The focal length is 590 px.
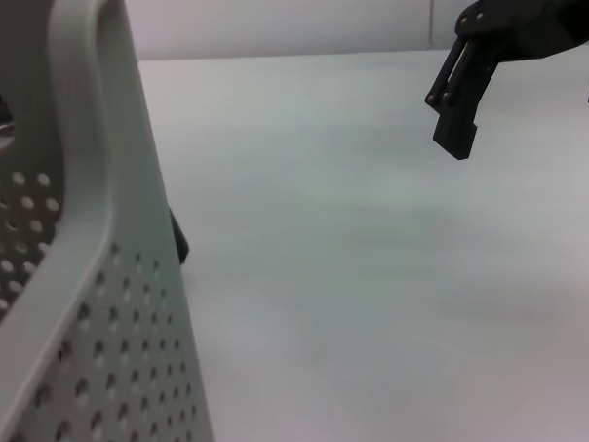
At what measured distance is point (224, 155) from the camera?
448 mm

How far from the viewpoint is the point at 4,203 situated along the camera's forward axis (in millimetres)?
221

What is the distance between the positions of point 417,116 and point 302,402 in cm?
28.9

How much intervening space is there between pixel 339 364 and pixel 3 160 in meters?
0.164

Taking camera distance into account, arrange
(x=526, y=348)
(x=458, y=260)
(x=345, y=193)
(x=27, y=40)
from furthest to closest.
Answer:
(x=345, y=193) > (x=458, y=260) > (x=526, y=348) > (x=27, y=40)

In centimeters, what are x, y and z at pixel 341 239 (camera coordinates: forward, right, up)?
(35.3, 2.8, -1.1)

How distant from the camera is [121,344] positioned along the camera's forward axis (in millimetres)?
135

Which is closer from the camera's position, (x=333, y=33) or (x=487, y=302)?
(x=487, y=302)

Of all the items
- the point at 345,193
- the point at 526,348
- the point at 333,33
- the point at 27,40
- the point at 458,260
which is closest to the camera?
the point at 27,40

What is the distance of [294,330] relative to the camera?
0.968 ft

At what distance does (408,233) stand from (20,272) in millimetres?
211

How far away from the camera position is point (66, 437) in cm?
11.0

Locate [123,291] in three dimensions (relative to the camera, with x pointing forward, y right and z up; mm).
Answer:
(138, -40, -16)

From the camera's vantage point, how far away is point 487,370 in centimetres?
26.7

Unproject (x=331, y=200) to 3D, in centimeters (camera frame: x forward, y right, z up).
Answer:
(38.8, 2.4, 1.3)

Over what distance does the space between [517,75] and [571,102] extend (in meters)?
0.066

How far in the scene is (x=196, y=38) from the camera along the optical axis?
0.660 m

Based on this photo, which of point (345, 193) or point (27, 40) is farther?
point (345, 193)

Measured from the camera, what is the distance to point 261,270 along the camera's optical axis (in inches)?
13.19

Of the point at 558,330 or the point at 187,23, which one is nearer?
the point at 558,330

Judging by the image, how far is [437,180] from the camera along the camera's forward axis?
39.9 cm

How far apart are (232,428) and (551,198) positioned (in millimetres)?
244

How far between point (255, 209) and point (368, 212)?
7.3 centimetres
